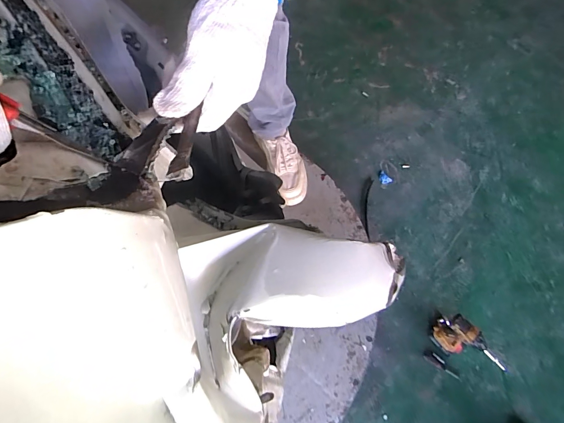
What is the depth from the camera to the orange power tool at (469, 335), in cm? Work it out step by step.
Edge pixels: (436, 316), (506, 371)
True span parallel to the image plane ≈ 32.8 cm
Span in the image = √((506 - 436)² + (371 - 316)²) = 89 px
Focal length ≈ 350 px
Depth = focal length · true span / span in the image = 350 · 32.8 / 89 = 129.0 cm
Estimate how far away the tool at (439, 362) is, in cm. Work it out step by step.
Edge pixels: (423, 352), (459, 376)
True span parallel to the image plane ≈ 16.9 cm
Span in the image = √((459 - 423)² + (376 - 352)²) = 43 px
Depth = focal length · true span / span in the image = 350 · 16.9 / 43 = 137.6 cm
